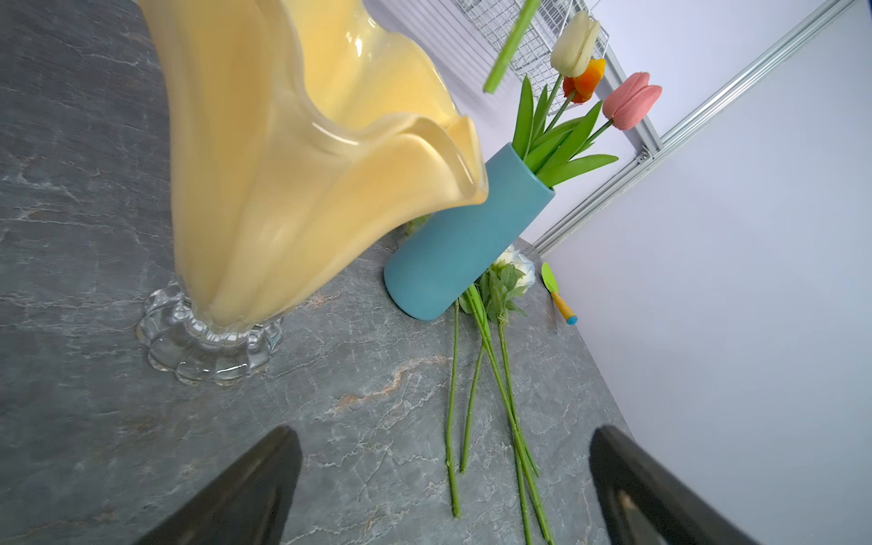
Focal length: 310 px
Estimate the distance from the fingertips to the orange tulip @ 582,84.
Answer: Looks like 13.3 inches.
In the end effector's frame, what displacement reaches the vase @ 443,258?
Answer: Go 0.2 inches right, 2.3 inches down and 9.8 inches forward.
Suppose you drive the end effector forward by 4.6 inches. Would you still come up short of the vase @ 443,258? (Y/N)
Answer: Y.
